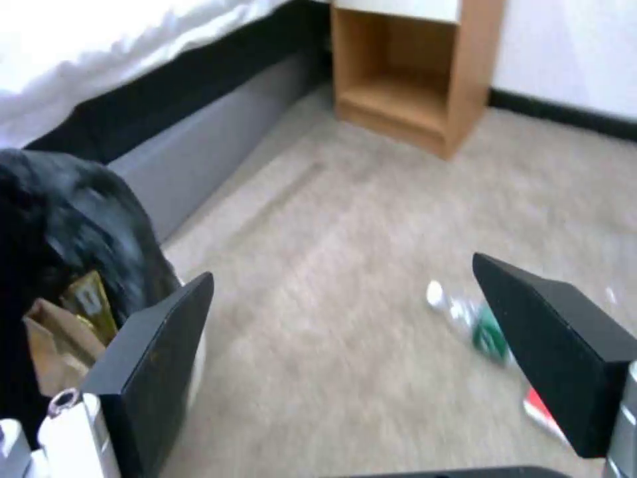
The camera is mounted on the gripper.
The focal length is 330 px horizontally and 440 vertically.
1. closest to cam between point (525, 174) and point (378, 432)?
point (378, 432)
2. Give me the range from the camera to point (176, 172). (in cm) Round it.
80
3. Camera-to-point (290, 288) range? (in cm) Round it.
69
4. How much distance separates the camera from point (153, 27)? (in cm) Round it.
62
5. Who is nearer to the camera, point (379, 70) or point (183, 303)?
point (183, 303)
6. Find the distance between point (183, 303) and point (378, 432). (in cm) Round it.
46
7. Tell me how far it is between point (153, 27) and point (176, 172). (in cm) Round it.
26
